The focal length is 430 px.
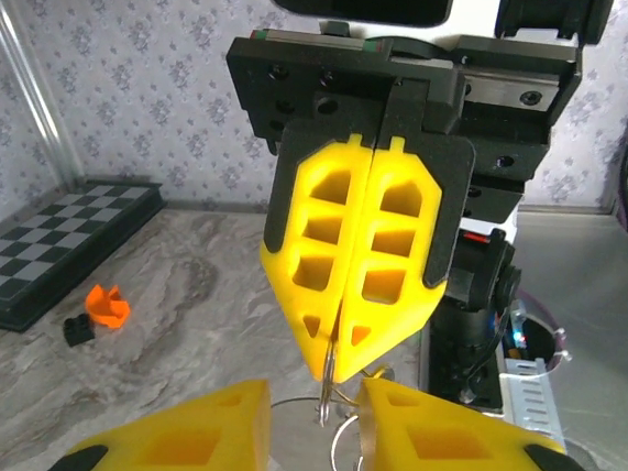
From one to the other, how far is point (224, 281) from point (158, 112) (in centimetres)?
37.5

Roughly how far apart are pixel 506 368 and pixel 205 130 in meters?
0.621

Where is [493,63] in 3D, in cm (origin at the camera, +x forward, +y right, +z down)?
(12.5, 5.2, -5.0)

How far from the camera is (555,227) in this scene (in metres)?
0.668

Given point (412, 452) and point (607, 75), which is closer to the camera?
point (412, 452)

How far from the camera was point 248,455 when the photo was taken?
7.1cm

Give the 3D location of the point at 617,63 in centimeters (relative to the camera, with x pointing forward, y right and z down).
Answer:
(59.1, 41.3, -23.4)

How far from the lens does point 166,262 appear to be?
26.32 inches

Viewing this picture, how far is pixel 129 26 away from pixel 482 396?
2.472ft

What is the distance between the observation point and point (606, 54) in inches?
23.18

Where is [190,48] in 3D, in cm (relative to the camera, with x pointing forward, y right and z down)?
(71.4, -20.5, -31.0)

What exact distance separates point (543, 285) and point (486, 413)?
8.75 inches

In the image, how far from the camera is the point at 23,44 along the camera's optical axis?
29.85 inches

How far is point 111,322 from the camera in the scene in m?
0.551

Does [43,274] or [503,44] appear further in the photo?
[43,274]

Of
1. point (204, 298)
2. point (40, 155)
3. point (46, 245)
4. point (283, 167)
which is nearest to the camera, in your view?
point (283, 167)

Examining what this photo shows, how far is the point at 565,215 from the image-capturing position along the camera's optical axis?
689mm

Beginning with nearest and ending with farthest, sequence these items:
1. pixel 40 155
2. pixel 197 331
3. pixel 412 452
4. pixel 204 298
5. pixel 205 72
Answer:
1. pixel 412 452
2. pixel 197 331
3. pixel 204 298
4. pixel 205 72
5. pixel 40 155

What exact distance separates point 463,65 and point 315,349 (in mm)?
92

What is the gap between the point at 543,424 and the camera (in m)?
0.403

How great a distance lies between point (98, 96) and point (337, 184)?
83.0 cm

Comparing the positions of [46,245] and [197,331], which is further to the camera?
[46,245]

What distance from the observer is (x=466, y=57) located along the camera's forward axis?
0.125 meters
